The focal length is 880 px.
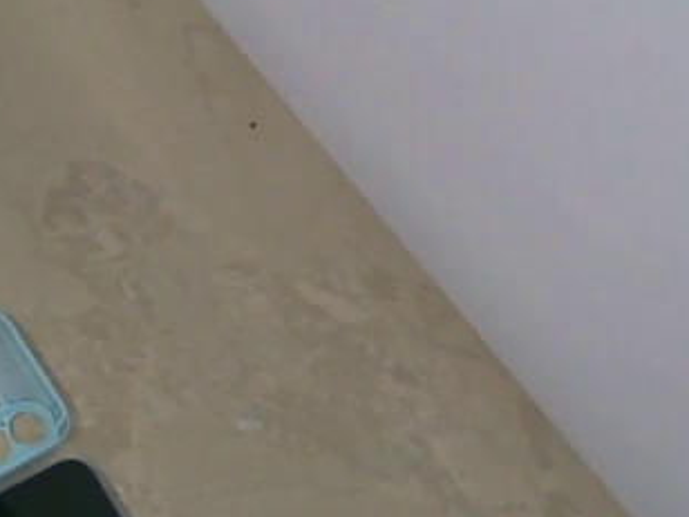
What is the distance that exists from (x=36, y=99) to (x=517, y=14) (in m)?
0.283

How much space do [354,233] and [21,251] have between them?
220 mm

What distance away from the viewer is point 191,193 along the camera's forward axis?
52.5 centimetres

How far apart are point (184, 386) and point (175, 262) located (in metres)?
0.075

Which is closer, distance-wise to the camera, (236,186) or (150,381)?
(150,381)

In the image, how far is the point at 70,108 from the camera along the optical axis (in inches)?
20.16

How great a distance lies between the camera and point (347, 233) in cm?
57.6

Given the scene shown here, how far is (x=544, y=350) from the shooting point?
0.562 m

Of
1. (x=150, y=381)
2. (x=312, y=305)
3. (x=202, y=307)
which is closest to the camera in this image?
(x=150, y=381)

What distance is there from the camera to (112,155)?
509mm

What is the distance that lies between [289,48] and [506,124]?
16.9 centimetres

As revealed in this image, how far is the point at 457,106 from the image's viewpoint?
1.761 feet

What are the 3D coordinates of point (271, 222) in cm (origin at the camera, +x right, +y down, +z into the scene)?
(-4.6, -2.3, 54.6)

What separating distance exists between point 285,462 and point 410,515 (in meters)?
0.075

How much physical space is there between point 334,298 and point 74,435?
0.612 feet

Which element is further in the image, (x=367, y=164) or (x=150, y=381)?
(x=367, y=164)

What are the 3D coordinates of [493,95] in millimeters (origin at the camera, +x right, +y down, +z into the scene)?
(88, -97, 519)

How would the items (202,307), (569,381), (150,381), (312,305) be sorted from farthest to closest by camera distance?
(569,381)
(312,305)
(202,307)
(150,381)

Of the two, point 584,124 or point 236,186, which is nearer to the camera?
point 584,124

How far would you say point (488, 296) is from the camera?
574 mm

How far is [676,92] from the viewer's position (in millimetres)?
454

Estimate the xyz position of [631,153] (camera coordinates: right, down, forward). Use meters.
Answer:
(0.156, -0.058, 0.481)

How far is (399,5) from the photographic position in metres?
0.535
